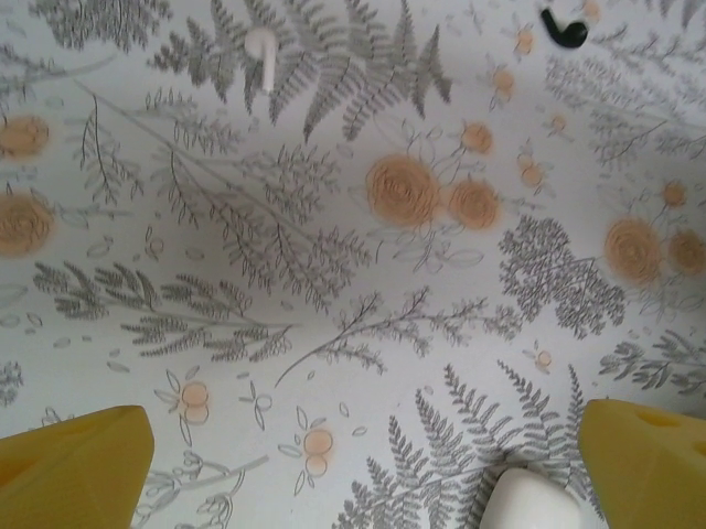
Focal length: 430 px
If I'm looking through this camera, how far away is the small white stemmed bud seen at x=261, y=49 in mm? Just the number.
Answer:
220
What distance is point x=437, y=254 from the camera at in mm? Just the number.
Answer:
223
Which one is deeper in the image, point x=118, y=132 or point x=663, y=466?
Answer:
point x=118, y=132
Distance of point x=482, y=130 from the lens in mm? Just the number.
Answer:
244
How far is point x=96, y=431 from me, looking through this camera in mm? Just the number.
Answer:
75
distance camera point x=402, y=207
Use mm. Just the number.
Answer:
223
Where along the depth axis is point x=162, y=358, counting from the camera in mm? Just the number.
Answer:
184
